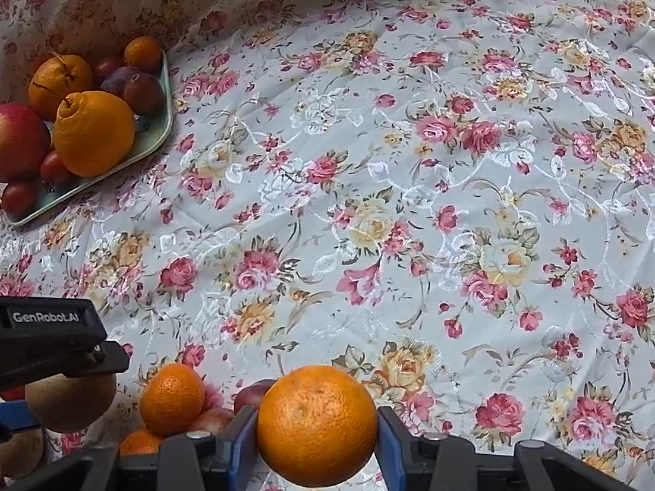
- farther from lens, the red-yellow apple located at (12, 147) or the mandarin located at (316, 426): The red-yellow apple.
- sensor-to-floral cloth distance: 10 inches.
